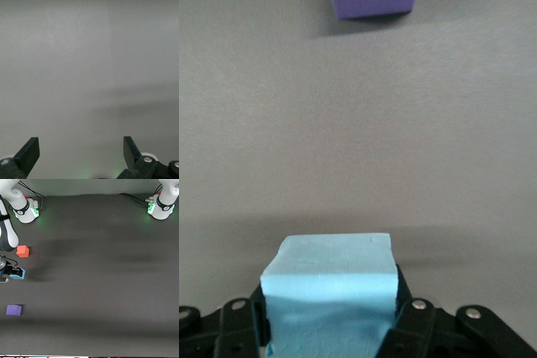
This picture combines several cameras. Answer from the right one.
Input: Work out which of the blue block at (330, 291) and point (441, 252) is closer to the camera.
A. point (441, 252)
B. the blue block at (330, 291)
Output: B
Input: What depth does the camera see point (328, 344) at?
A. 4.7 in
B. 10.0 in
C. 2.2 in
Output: A
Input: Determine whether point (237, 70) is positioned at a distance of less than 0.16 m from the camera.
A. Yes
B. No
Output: B
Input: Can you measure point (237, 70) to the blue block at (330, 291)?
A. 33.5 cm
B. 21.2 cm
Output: B
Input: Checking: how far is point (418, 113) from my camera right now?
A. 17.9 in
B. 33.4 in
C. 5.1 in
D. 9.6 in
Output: D
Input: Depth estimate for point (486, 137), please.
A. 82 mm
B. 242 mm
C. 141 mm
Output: B
